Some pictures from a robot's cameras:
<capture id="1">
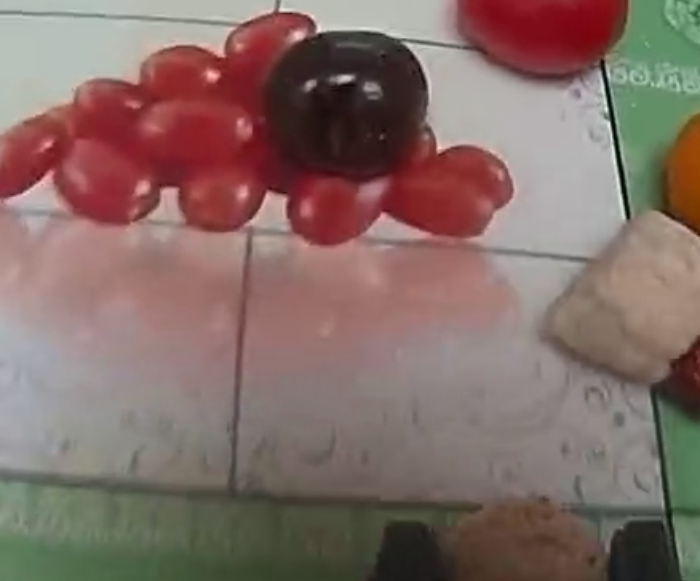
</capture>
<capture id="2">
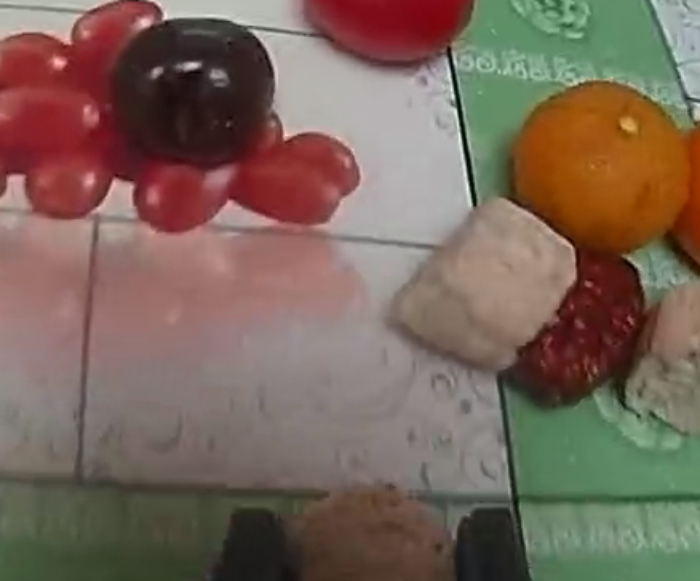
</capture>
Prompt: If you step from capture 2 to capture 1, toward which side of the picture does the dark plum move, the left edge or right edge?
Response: Right edge

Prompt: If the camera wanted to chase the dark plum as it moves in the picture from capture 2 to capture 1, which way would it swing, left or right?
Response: Right

